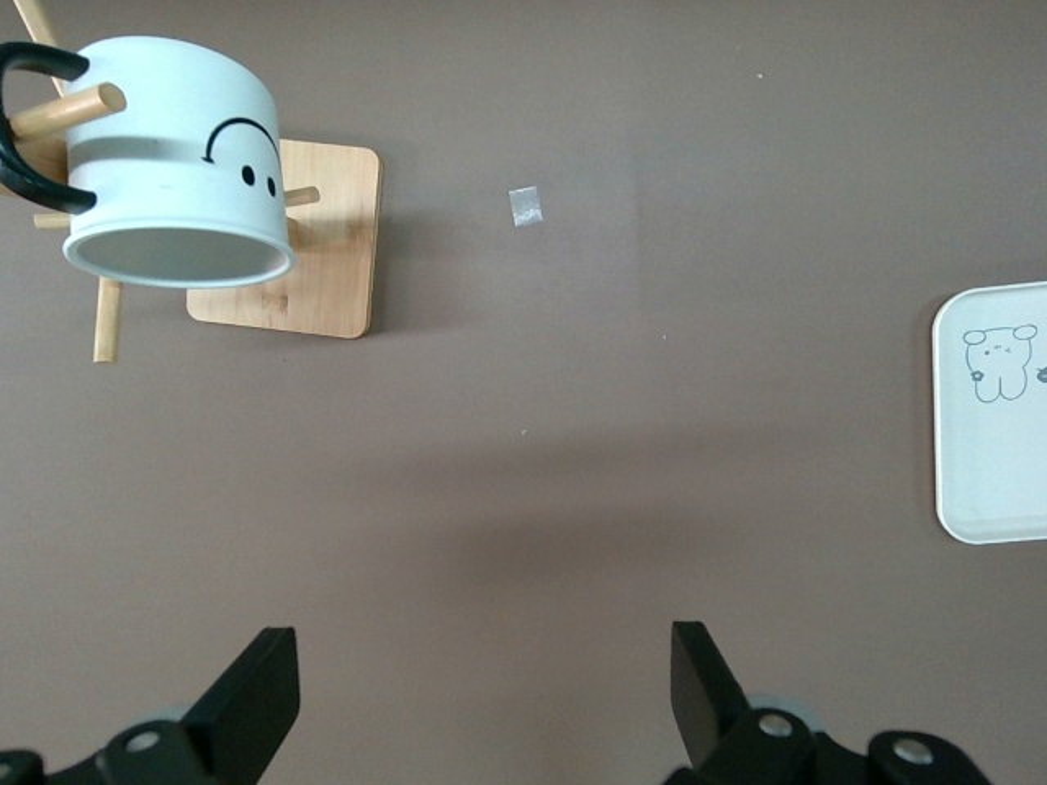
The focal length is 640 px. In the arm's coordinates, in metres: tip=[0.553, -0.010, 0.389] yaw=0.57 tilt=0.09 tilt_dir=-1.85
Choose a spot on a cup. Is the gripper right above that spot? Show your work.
Cup: at (172, 195)
Spot straight below the gripper: (547, 403)
Offset right in the picture: about -0.141 m
Offset up in the picture: about 0.133 m
Picture right, in the arm's axes = (cos(yaw), sin(yaw)) = (cos(0.57), sin(0.57)) = (0.842, 0.540)
Picture up, in the arm's axes = (-sin(yaw), cos(yaw)) = (-0.540, 0.842)
Move = offset right * picture right + offset up * picture up = -0.141 * (0.842, 0.540) + 0.133 * (-0.540, 0.842) = (-0.191, 0.036) m
Goal = tip + move = (0.553, -0.010) + (-0.191, 0.036) = (0.362, 0.026) m
Distance to move = sqrt((-0.191)^2 + 0.036^2) = 0.194 m
Lined up (within 0.02 m)? 0.194 >= 0.02, so no
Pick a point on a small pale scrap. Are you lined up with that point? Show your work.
Small pale scrap: at (525, 203)
Spot straight below the gripper: (547, 403)
Offset right in the picture: about -0.016 m
Offset up in the picture: about 0.170 m
Picture right, in the arm's axes = (cos(yaw), sin(yaw)) = (cos(0.57), sin(0.57)) = (0.842, 0.540)
Picture up, in the arm's axes = (-sin(yaw), cos(yaw)) = (-0.540, 0.842)
Move = offset right * picture right + offset up * picture up = -0.016 * (0.842, 0.540) + 0.170 * (-0.540, 0.842) = (-0.105, 0.135) m
Goal = tip + move = (0.553, -0.010) + (-0.105, 0.135) = (0.448, 0.125) m
Distance to move = sqrt((-0.105)^2 + 0.135^2) = 0.171 m
Lined up (within 0.02 m)? 0.171 >= 0.02, so no
